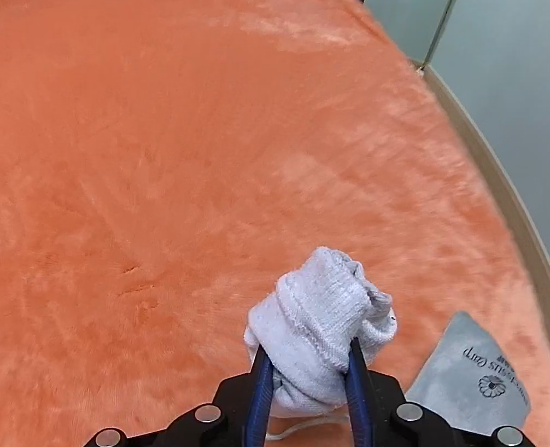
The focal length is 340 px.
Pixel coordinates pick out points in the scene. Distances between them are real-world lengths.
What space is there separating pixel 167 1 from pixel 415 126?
521mm

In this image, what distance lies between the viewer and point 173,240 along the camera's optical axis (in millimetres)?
220

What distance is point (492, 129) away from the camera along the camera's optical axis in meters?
1.229

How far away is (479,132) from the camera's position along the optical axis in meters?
1.317

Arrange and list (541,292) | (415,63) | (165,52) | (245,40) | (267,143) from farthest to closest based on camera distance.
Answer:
(415,63), (541,292), (245,40), (165,52), (267,143)

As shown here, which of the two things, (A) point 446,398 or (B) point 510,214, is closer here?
(A) point 446,398

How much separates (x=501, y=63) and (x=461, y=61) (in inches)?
12.27

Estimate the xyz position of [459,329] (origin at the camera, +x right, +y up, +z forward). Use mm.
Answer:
(101, -57, 158)

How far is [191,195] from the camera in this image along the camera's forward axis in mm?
245

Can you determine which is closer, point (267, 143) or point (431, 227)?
point (431, 227)

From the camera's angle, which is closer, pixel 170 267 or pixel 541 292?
pixel 170 267

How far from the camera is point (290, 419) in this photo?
0.161 m

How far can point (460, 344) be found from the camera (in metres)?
0.153

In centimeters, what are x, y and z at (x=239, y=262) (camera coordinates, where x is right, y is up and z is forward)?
(-2.3, -2.5, 21.8)

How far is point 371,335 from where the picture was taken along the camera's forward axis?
0.113 metres

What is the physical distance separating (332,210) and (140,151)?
167 millimetres

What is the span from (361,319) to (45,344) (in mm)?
183

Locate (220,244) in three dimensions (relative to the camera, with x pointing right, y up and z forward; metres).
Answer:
(-0.037, -0.013, 0.223)

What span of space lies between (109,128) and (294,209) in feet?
0.624

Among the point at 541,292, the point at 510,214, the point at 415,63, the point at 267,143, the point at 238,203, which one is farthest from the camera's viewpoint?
the point at 415,63

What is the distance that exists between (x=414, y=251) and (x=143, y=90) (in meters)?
0.310

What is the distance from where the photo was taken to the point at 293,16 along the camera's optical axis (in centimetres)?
53.6

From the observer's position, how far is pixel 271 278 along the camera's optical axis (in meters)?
0.213
